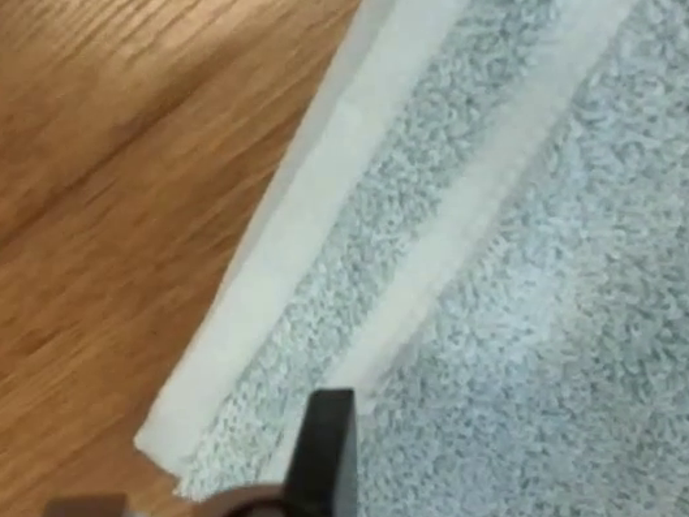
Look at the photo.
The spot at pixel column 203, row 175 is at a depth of 8.2 inches.
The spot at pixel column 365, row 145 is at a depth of 7.8 inches.
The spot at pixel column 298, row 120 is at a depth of 7.9 inches.
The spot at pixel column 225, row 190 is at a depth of 8.2 inches.
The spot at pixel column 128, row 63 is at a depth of 8.1 inches.
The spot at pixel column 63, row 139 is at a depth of 8.4 inches.
